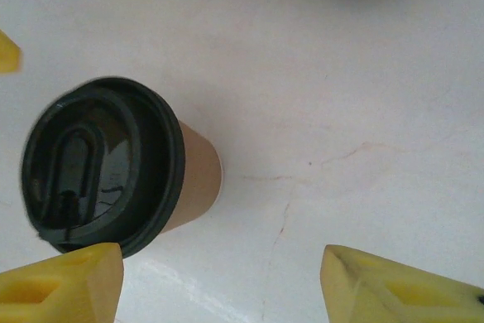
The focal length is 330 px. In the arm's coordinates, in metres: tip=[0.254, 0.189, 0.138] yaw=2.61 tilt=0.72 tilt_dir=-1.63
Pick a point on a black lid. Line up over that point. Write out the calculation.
Black lid: at (102, 172)
Spot straight below the gripper: (293, 224)
Offset right in the picture: about -0.065 m
Offset up in the picture: about 0.027 m
Picture right, in the arm's axes = (cos(yaw), sin(yaw)) = (cos(2.61), sin(2.61)) = (-0.862, 0.507)
Picture up, in the arm's axes = (-sin(yaw), cos(yaw)) = (-0.507, -0.862)
Move = offset right * picture right + offset up * picture up = -0.065 * (-0.862, 0.507) + 0.027 * (-0.507, -0.862) = (0.042, -0.056) m
Goal = tip + move = (0.254, 0.189) + (0.042, -0.056) = (0.296, 0.133) m
Distance to move = sqrt(0.042^2 + (-0.056)^2) = 0.070 m
Lined up before moving (within 0.02 m)? 0.070 >= 0.02, so no
